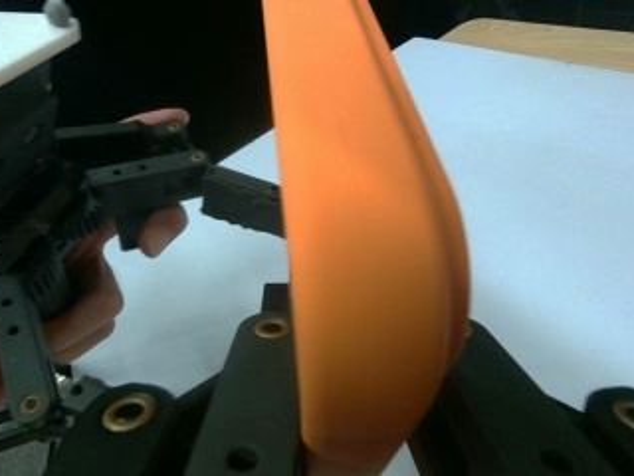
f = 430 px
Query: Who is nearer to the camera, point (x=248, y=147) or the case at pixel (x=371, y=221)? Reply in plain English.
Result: The case at pixel (x=371, y=221) is in front.
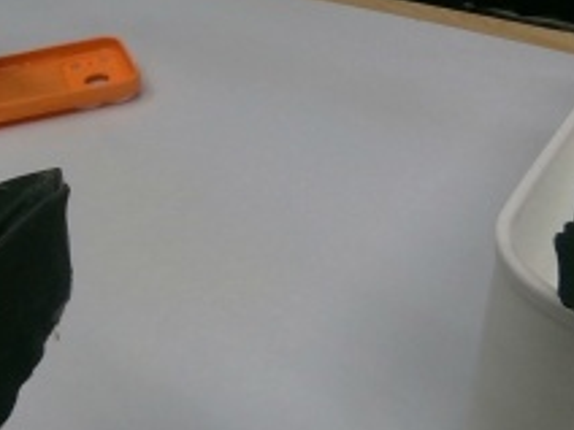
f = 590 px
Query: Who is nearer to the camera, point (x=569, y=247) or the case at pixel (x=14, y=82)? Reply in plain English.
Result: Point (x=569, y=247) is in front.
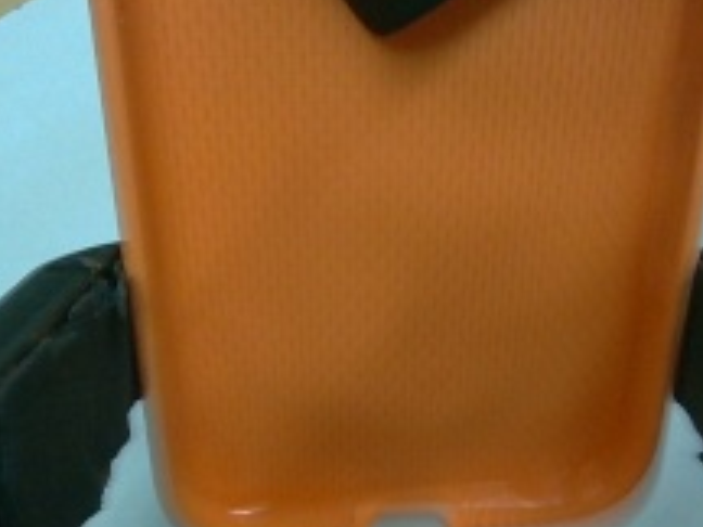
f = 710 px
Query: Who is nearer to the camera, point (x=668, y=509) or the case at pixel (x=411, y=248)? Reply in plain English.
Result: The case at pixel (x=411, y=248) is in front.
